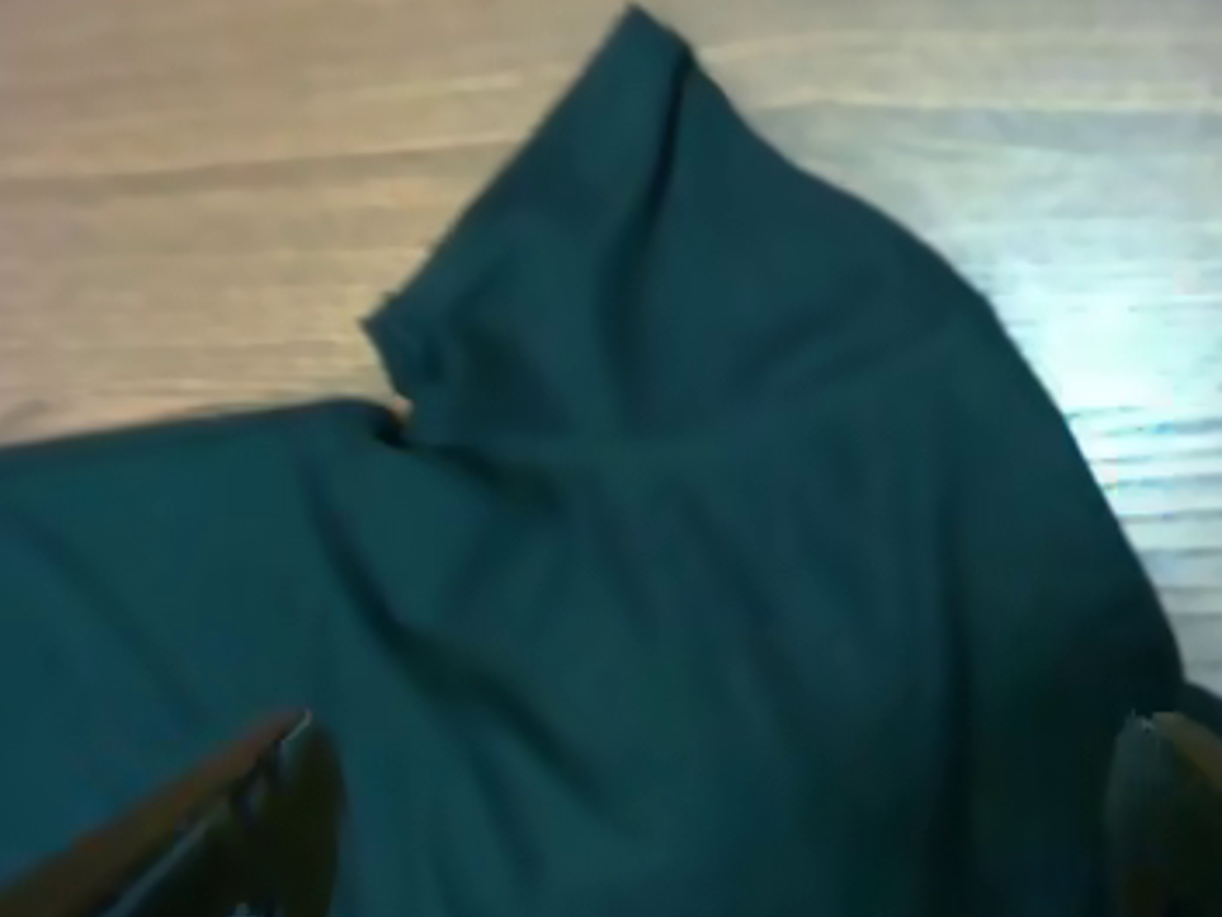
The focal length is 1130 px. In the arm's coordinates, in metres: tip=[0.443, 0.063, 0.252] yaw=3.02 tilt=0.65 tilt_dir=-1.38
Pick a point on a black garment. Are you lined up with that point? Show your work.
Black garment: pixel (702, 609)
Going straight down, the gripper lands at: (917, 630)
Offset right in the image ≈ -0.066 m
Offset up in the image ≈ 0.005 m
Image right, in the arm's axes = (cos(yaw), sin(yaw)) = (cos(3.02), sin(3.02)) = (-0.993, 0.121)
Image up, in the arm's axes = (-sin(yaw), cos(yaw)) = (-0.121, -0.993)
Move = offset right · image right + offset up · image up = -0.066 · (-0.993, 0.121) + 0.005 · (-0.121, -0.993) = (0.065, -0.013) m
New position = tip + move = (0.443, 0.063) + (0.065, -0.013) = (0.508, 0.050) m
Distance to move = √(0.065² + (-0.013)²) = 0.066 m
Lined up (within 0.02 m)? 0.066 ≥ 0.02, so no
